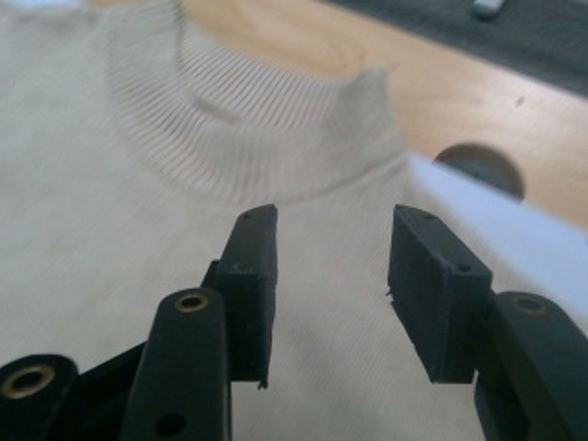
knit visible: true
